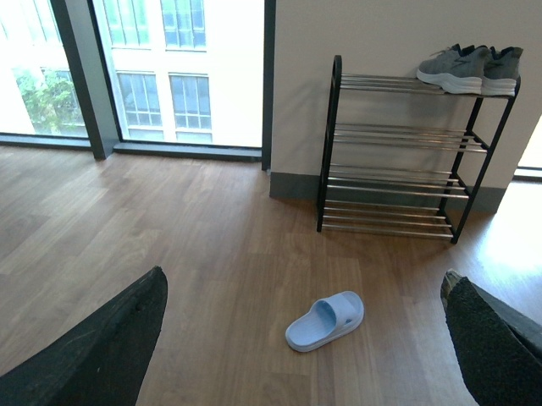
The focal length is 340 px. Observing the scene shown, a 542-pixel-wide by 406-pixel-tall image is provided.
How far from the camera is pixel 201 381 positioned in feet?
2.200

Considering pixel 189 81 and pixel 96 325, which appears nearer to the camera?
pixel 96 325

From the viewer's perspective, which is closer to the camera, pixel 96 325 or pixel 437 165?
pixel 96 325

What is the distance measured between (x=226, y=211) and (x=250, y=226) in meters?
0.125

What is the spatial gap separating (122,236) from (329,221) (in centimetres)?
66.5

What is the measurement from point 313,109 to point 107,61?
42.48 inches

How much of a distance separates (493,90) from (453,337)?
87.2cm

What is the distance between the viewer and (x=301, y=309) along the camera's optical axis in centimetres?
81.3

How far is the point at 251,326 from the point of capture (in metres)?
0.776

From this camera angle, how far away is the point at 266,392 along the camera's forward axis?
650 mm

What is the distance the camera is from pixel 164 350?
0.725 m

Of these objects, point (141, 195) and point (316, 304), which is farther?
point (141, 195)

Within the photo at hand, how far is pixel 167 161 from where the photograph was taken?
152.7 centimetres

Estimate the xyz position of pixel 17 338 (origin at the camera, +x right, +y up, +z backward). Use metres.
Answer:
(-0.560, -0.289, -0.741)

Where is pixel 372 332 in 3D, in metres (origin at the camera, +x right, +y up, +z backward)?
(0.230, -0.282, -0.761)

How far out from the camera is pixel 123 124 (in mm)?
1772

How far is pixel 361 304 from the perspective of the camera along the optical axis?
2.559 ft

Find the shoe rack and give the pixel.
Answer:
(399, 132)
